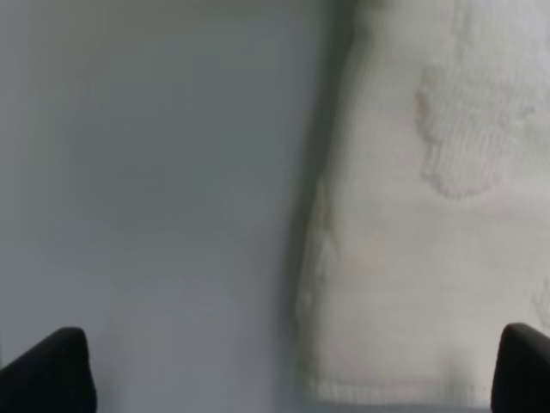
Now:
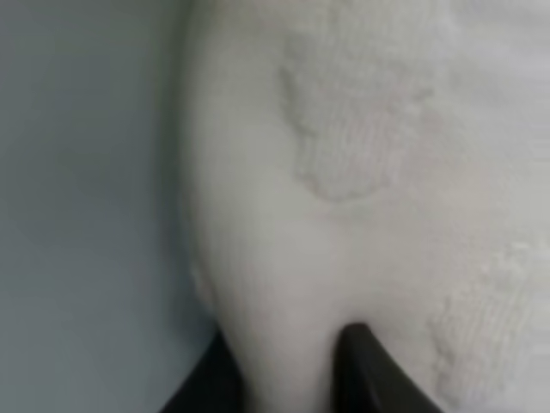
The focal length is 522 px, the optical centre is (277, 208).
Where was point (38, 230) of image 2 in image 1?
[159, 189]
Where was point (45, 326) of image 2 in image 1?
[152, 269]
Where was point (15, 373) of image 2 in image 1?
[122, 307]
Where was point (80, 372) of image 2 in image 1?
[175, 311]
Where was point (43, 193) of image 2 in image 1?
[167, 160]
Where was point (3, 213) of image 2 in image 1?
[134, 174]
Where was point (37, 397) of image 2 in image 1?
[136, 330]
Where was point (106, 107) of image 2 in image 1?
[225, 96]
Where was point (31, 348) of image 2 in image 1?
[138, 287]
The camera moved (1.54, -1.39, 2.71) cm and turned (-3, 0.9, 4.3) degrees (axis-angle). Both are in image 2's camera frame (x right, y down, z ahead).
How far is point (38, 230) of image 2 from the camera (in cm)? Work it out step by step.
Match in image 1: (159, 189)
Lens distortion: small
Corrected for the turn = (159, 189) rotated by (3, -0.9, -4.3) degrees = (148, 171)
Parallax in x = 148 - 38 = 110 px
Pixels from centre = 148 - 277 = -129 px
Depth = (focal length * move right - pixels from centre * move ahead) / parallax = (522 * 1.54 - (-129) * 2.71) / 110 = (803.88 - (-349.59)) / 110 = 1153.47 / 110 = 10.5 cm
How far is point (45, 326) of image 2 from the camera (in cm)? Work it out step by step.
Match in image 1: (152, 269)
Lens distortion: small
Corrected for the turn = (152, 269) rotated by (3, -0.9, -4.3) degrees = (148, 251)
Parallax in x = 148 - 45 = 103 px
Pixels from centre = 148 - 277 = -129 px
Depth = (focal length * move right - pixels from centre * move ahead) / parallax = (522 * 1.54 - (-129) * 2.71) / 103 = (803.88 - (-349.59)) / 103 = 1153.47 / 103 = 11.2 cm
